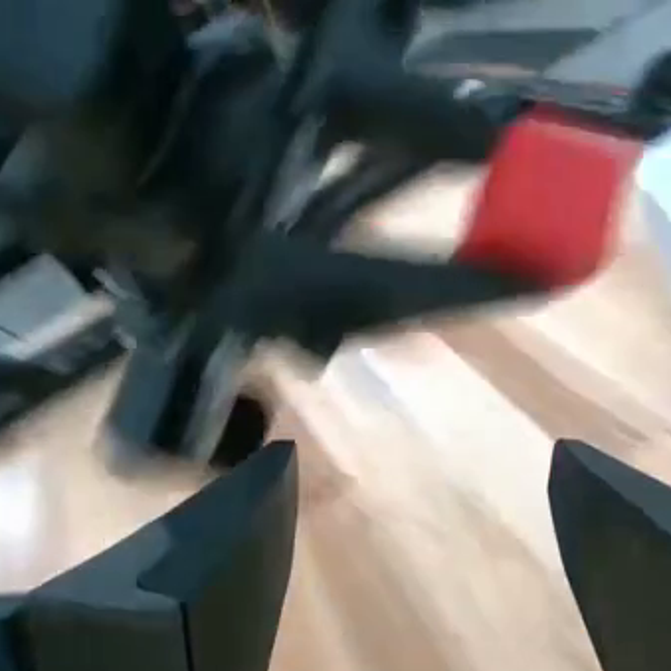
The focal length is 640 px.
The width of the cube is 1.3 inches.
